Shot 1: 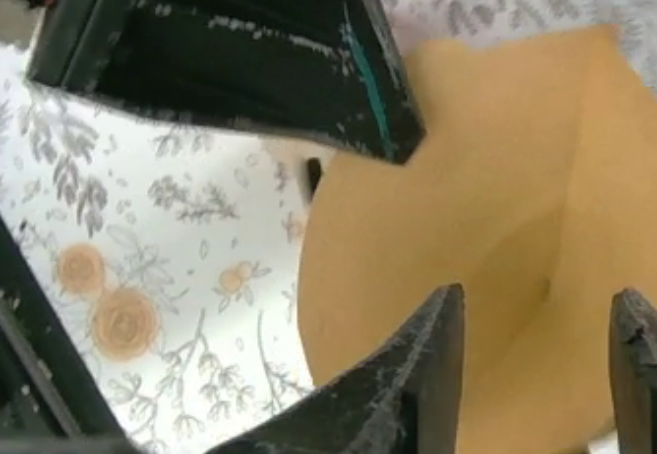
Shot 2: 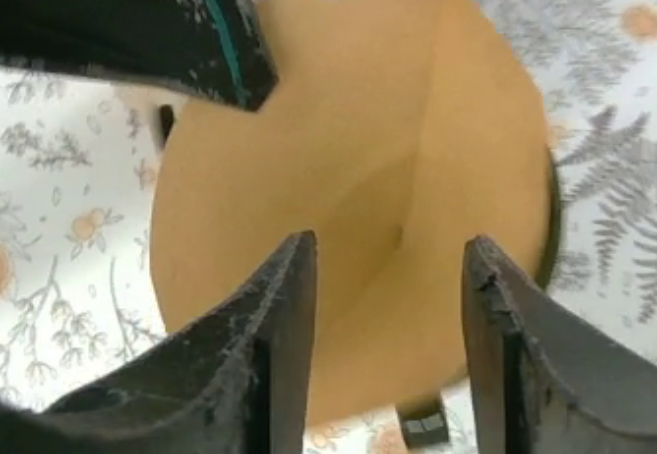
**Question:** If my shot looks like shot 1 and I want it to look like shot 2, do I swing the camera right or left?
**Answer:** Right

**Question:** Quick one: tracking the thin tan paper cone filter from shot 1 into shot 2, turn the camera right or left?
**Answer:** Left

